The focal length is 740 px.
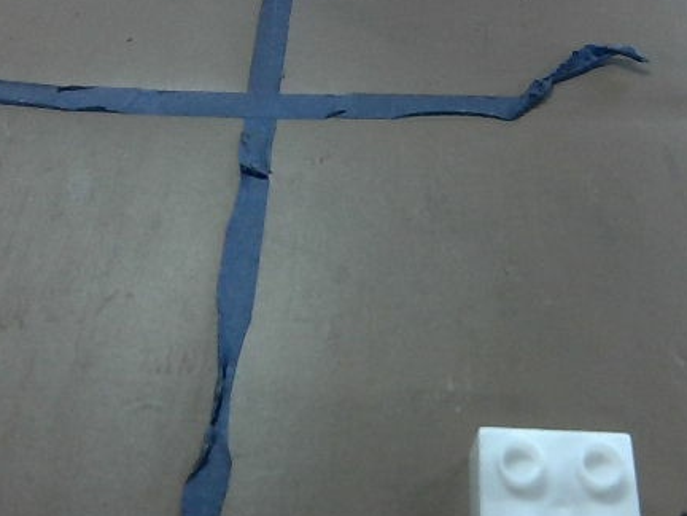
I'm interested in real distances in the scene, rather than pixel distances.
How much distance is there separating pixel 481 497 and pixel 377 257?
0.242 feet

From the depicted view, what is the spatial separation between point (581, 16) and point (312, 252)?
125mm

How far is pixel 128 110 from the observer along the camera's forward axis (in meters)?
0.23

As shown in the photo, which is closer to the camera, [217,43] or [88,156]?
[88,156]

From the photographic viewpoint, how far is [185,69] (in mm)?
237

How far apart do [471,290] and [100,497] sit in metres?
0.10

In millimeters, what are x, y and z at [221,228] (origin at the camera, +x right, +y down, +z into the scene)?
(-33, -8, 205)

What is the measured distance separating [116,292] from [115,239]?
0.02 m

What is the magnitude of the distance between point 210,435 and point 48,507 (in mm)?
38

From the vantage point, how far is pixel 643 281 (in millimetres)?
190

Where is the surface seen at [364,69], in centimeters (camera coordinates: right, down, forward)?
(0.7, -5.9, 23.4)

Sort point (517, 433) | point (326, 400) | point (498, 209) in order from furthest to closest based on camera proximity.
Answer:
1. point (498, 209)
2. point (326, 400)
3. point (517, 433)

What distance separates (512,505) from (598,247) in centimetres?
8.2

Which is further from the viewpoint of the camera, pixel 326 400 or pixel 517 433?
pixel 326 400

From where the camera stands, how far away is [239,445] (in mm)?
173

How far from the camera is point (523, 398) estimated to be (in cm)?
17.6

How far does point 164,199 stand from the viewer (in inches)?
8.31

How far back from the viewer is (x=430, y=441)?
17.1 centimetres

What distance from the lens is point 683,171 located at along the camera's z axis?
20.8 cm

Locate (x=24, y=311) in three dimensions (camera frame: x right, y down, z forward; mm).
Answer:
(-81, 14, 195)

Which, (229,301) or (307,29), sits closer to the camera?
(229,301)

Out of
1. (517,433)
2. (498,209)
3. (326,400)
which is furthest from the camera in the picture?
(498,209)

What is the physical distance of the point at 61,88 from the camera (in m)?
0.23
